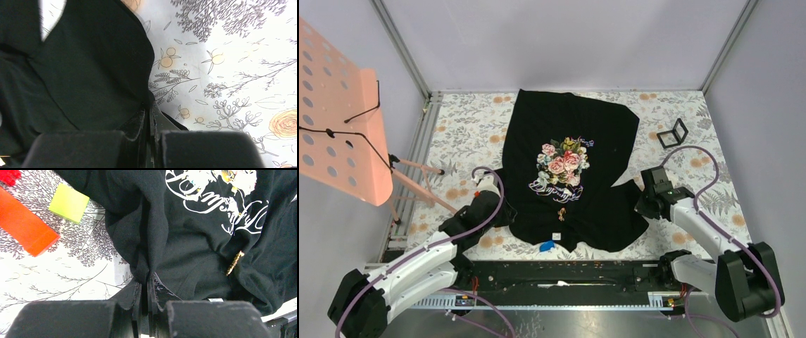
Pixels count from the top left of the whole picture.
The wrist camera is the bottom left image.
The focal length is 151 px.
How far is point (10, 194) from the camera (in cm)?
13.1
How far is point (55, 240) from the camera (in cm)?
13.8
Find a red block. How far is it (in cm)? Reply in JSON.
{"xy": [24, 226], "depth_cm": 12.6}
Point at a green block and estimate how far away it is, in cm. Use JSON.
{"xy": [68, 202], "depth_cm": 12.9}
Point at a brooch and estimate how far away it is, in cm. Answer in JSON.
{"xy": [234, 263], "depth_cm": 24.7}
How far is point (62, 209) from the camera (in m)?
0.128
